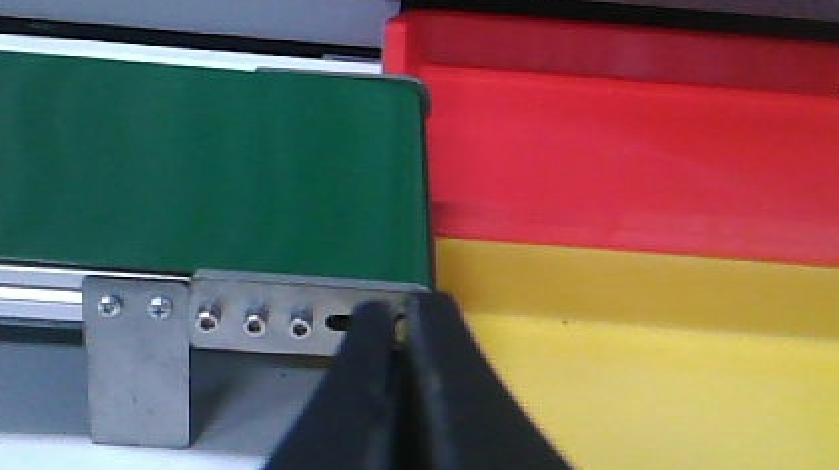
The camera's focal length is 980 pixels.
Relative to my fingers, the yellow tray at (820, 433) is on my right.
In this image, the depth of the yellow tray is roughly 36.0 centimeters.
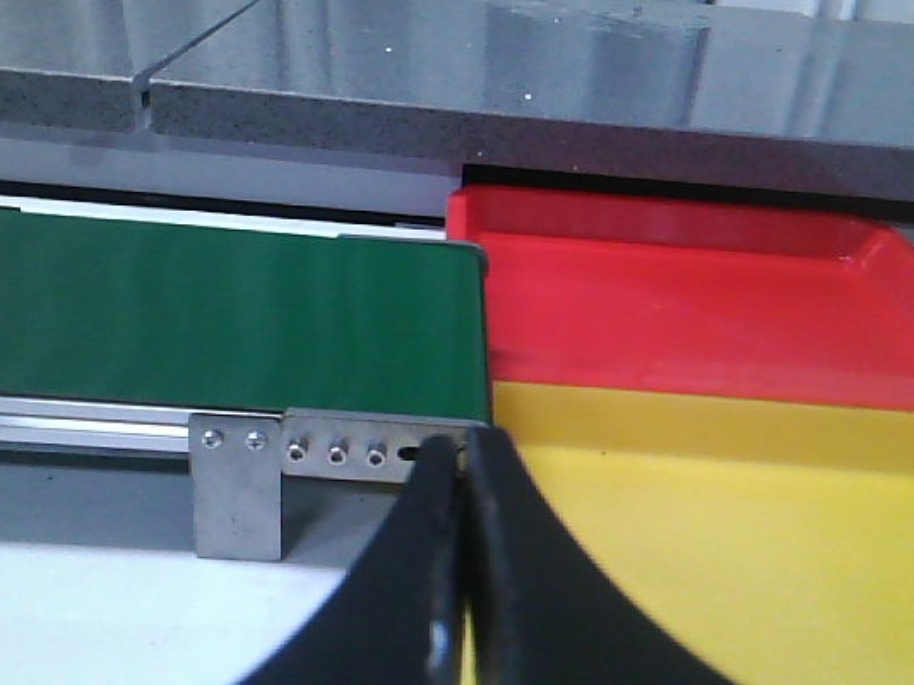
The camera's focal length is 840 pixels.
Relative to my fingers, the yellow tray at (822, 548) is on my right.
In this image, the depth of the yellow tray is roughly 36.0 centimeters.
